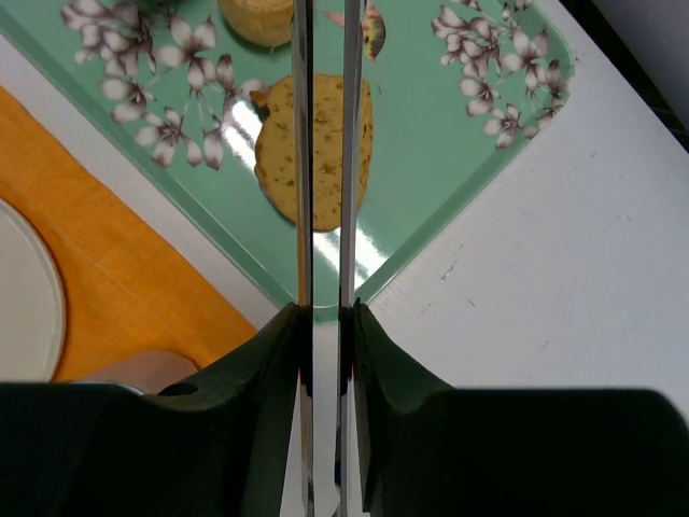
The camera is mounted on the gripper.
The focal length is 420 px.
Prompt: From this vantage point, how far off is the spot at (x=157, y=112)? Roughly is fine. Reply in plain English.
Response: 0.31 metres.

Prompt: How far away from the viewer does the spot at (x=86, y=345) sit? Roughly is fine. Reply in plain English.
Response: That's 0.30 metres.

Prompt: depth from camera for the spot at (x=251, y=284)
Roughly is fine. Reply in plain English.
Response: That's 0.32 metres.

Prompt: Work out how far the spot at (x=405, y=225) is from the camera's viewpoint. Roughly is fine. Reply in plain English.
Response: Its depth is about 0.33 metres.

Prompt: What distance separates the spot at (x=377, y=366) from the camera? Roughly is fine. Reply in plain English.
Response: Close to 0.09 metres.

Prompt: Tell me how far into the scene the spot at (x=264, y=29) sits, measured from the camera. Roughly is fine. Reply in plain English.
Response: Somewhere near 0.29 metres.

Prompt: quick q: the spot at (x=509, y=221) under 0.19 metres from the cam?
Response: Nope

